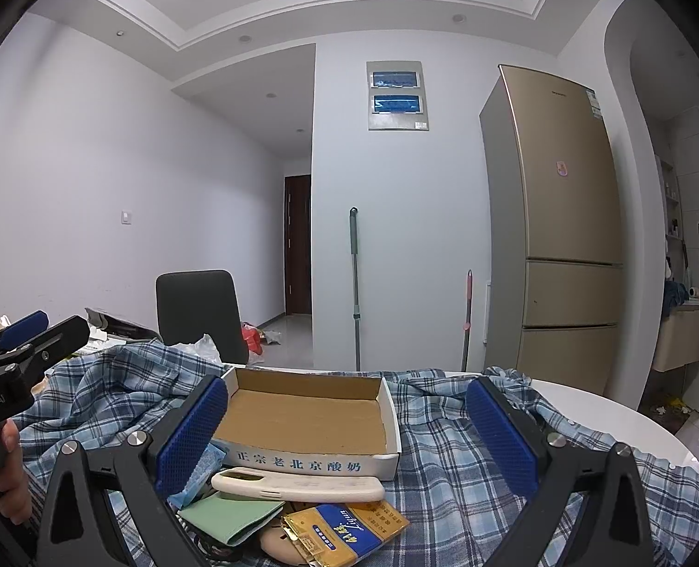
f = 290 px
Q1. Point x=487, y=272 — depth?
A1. 1.35 m

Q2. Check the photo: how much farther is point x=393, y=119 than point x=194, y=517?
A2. 1.23 m

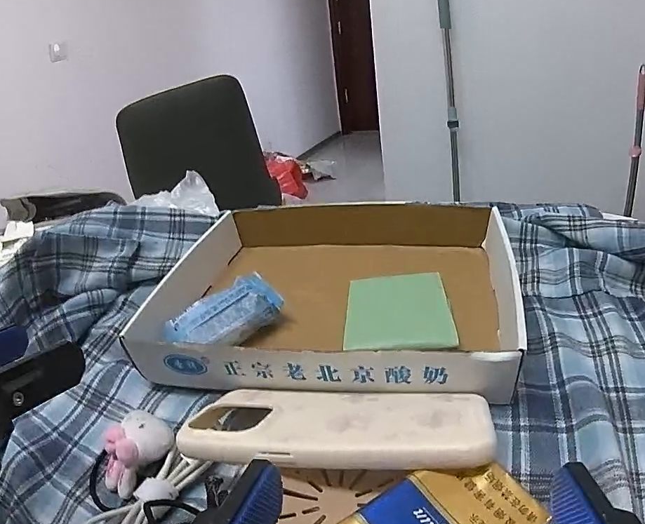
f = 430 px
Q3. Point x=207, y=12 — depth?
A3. 2.29 m

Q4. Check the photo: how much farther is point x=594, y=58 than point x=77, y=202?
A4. 0.43 m

